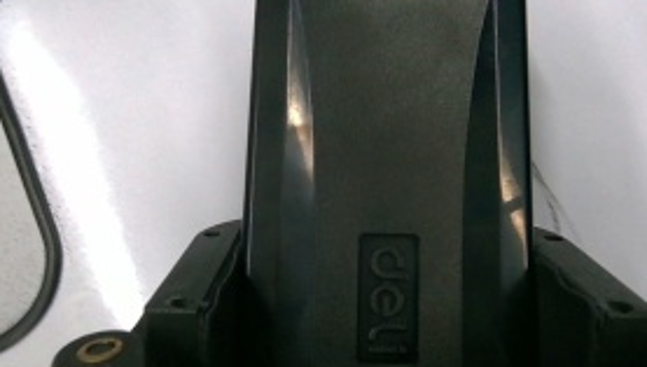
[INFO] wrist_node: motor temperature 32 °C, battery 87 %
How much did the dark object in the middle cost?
The photo doesn't show a price, so I can't tell what it cost.
From this vantage point, how far off is the spot at (400, 206)? [m] Digits only.
0.074
what is distance between the spot at (309, 288) and the point near (120, 174)
[m] Digits only.
0.066
what is distance of the point near (120, 174) to the camera
[m] Digits only.
0.117
Find the depth of the spot at (496, 344). [m] Digits only.
0.070
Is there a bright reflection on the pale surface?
Yes, there is a bright streak of light on the left side of the pale surface.
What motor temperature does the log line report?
The log line reports a motor temperature of 32 °C.
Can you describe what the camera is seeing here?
A dark, glossy-sided object with a raised brand name lies on a pale, shiny surface, between two black gripper parts at the bottom of the view. A dark cable or curved edge runs along the left side, and a bright streak of light reflects off the surface near it.
